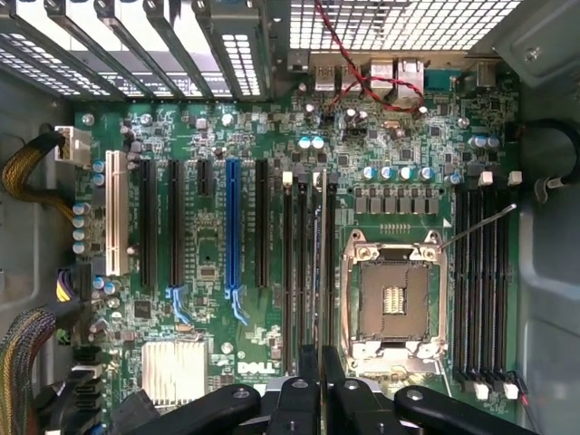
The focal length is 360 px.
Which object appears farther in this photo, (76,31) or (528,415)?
(528,415)

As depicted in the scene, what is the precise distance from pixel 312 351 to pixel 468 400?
19.7 cm

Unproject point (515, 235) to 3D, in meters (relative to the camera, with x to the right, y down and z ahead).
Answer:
(0.166, 0.010, 0.259)

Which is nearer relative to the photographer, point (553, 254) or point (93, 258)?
point (553, 254)

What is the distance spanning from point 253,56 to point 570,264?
223 mm

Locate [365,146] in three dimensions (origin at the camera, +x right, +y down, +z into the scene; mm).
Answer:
(55, -55, 258)

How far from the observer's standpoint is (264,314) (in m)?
0.26

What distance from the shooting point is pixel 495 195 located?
255 mm

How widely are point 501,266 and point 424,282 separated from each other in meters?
0.06

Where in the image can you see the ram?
(319,263)

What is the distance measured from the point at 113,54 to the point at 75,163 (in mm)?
95

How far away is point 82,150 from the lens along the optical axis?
9.58 inches

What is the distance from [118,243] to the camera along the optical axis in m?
0.24

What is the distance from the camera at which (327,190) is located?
0.816 feet

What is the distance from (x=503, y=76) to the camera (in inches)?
10.06

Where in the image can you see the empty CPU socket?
(395, 299)

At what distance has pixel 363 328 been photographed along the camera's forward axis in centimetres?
25.9

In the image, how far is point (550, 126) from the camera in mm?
222

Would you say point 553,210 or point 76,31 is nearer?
point 76,31
